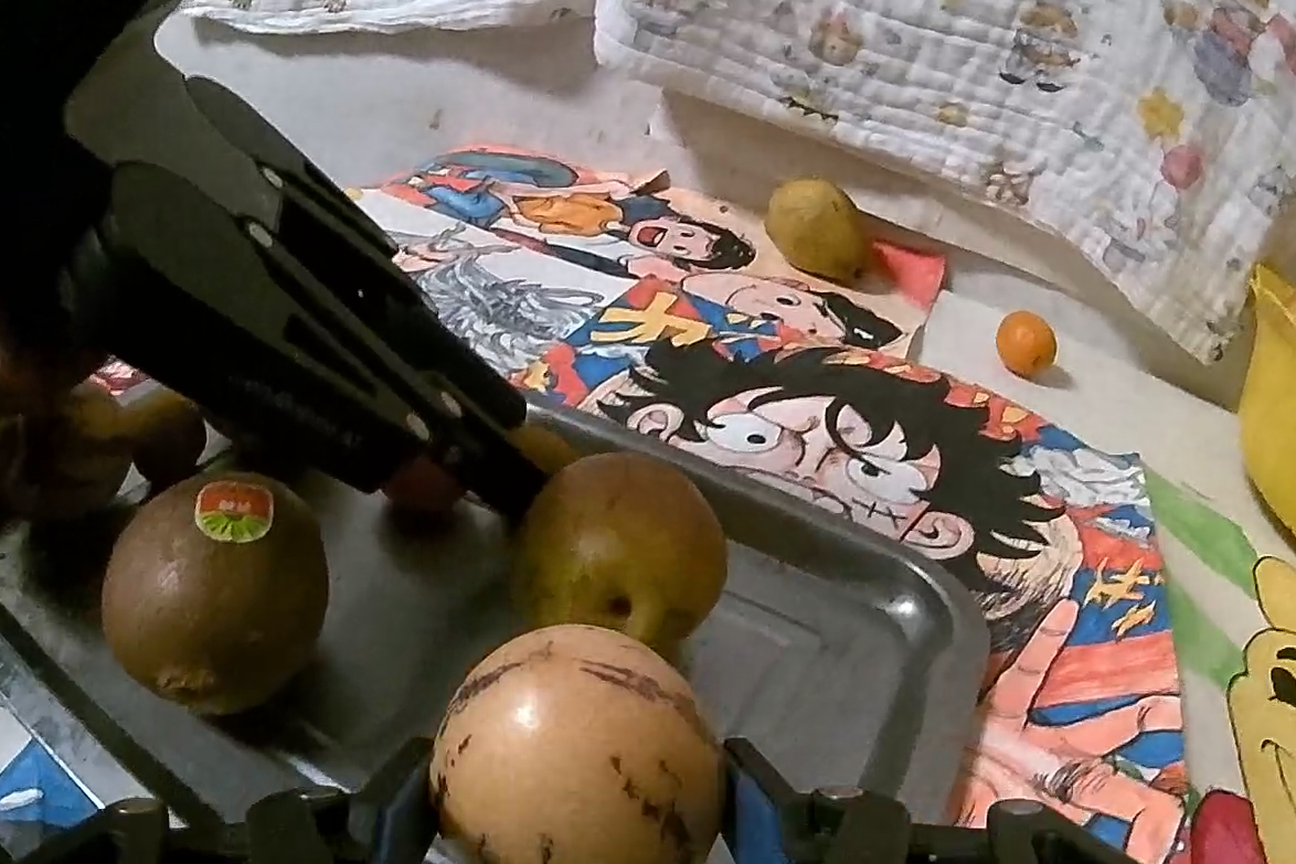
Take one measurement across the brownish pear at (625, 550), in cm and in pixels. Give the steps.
Actual span ≈ 5.0 cm
Edges: (519, 525), (727, 574)
Span in the image = √((727 - 519)² + (574 - 525)²) = 214 px
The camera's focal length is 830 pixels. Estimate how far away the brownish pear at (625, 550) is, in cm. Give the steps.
Distance = focal length × actual span / span in the image = 830 × 5.0 / 214 = 19.4 cm
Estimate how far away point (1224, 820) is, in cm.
17.6
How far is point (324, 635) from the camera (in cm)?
21.4
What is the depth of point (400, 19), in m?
0.529
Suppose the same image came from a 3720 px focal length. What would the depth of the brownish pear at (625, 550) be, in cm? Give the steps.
Distance = focal length × actual span / span in the image = 3720 × 5.0 / 214 = 86.9 cm
